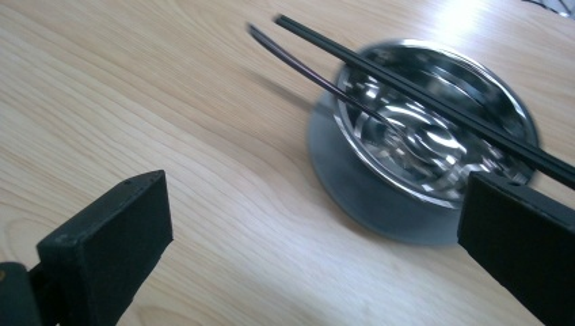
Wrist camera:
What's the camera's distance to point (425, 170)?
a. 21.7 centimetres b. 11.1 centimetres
a.

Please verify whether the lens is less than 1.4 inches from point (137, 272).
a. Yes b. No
b.

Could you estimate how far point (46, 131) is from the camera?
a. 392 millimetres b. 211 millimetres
b.

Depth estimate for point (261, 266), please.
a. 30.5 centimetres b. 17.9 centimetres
b.

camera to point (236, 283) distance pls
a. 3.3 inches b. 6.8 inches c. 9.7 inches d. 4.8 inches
b.

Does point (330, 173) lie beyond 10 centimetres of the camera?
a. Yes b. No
a.

